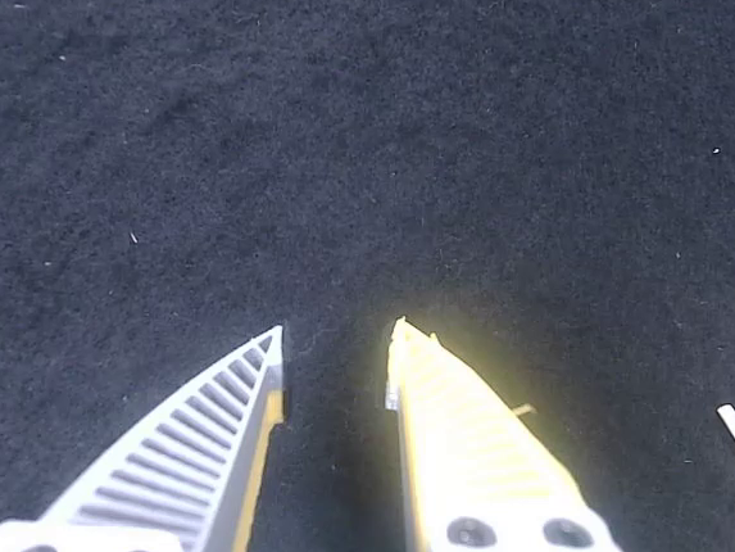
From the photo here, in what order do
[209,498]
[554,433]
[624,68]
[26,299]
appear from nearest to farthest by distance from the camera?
[209,498]
[26,299]
[554,433]
[624,68]

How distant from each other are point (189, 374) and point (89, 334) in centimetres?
2.7

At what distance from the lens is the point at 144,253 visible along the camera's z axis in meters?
0.15

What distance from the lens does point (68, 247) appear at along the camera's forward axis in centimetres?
15.0

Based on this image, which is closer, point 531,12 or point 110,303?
point 110,303

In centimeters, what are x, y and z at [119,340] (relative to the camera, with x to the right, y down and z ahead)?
(-6.4, 1.7, 14.9)

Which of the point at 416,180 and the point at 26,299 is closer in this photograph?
the point at 26,299

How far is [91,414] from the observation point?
0.476 ft

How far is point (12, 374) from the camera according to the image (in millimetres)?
143

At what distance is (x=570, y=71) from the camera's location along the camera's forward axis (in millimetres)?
187

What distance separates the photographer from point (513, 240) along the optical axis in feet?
0.57

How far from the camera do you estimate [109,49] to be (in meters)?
0.16

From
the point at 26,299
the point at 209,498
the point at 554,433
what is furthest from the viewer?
the point at 554,433

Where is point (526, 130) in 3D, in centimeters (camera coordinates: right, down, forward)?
(4.9, -4.5, 18.1)

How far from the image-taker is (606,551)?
73 mm

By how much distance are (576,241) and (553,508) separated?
0.376 ft

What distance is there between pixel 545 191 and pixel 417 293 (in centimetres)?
5.2

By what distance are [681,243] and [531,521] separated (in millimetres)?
140

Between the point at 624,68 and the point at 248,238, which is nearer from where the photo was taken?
the point at 248,238

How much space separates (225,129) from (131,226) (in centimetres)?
3.7

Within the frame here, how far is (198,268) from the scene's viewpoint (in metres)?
0.16

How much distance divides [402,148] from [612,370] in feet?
0.29

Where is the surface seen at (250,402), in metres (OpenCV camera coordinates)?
(-0.021, 0.022, 0.103)
